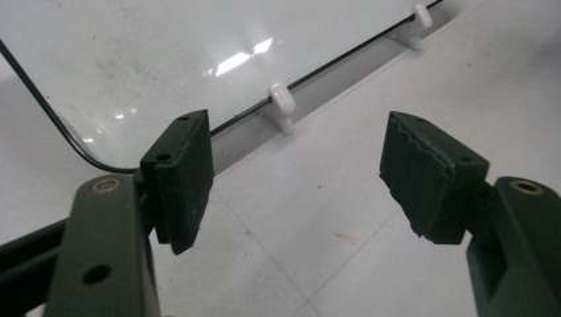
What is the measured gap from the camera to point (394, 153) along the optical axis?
0.10m

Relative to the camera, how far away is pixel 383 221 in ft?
0.56

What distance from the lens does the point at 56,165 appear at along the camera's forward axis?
19.5 centimetres

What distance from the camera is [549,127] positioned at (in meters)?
0.22

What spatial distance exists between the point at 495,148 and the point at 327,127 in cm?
12.2

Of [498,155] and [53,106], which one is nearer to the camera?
[53,106]

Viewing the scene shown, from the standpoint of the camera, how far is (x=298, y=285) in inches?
5.90

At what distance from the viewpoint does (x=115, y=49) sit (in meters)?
0.15

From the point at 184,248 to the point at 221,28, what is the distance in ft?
0.47

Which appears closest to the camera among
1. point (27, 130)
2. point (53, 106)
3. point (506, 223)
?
point (506, 223)

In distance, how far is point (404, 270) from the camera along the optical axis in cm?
15.5

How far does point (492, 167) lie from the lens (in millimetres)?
196

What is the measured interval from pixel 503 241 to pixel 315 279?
10.6 centimetres

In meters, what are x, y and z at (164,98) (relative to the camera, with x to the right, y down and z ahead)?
(-0.065, -0.034, 0.161)

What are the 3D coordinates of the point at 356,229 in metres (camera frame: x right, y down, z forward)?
(0.046, 0.042, 0.169)

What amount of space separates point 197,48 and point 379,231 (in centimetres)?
15.3

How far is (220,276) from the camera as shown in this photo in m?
0.15

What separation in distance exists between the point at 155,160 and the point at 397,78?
0.760ft

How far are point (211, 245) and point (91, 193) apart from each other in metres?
0.10

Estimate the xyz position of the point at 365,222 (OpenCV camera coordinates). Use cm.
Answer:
(5.2, 3.9, 17.1)

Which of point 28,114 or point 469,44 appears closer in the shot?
point 28,114

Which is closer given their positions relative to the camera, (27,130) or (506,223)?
(506,223)

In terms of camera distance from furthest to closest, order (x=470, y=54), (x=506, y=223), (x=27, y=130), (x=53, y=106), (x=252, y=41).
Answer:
1. (x=470, y=54)
2. (x=27, y=130)
3. (x=252, y=41)
4. (x=53, y=106)
5. (x=506, y=223)
